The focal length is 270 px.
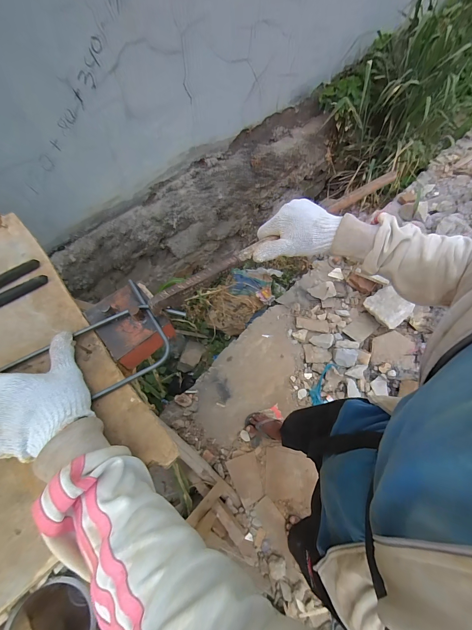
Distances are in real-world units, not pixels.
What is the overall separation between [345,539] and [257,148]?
6.093 ft

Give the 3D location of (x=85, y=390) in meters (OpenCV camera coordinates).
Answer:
(-0.187, 0.094, 0.338)

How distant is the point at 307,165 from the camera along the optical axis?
202.4 centimetres

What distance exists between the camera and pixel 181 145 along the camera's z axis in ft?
4.291

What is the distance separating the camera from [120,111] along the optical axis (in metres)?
1.037

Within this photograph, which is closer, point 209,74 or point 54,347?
point 54,347

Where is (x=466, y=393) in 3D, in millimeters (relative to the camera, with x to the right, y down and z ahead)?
(163, 56, 193)

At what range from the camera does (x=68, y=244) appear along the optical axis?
4.067ft

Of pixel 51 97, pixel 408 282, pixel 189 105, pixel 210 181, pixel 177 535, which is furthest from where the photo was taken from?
pixel 210 181

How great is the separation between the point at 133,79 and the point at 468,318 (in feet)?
4.200

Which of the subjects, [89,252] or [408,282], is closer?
[408,282]

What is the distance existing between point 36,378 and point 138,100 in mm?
1167

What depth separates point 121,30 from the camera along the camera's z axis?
2.979 ft

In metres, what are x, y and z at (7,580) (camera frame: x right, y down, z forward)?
(-0.231, 0.268, 0.274)

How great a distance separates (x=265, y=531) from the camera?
1.082 m

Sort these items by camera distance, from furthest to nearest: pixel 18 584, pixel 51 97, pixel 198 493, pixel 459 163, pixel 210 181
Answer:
pixel 459 163 > pixel 210 181 > pixel 198 493 > pixel 51 97 > pixel 18 584

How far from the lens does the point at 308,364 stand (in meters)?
1.388

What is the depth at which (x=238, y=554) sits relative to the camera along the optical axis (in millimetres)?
1025

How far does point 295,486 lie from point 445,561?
1.191 m

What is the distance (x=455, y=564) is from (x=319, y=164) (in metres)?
2.436

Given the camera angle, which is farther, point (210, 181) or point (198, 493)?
point (210, 181)

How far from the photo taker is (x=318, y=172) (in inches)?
86.94

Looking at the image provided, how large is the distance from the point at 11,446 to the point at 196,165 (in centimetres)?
149.5
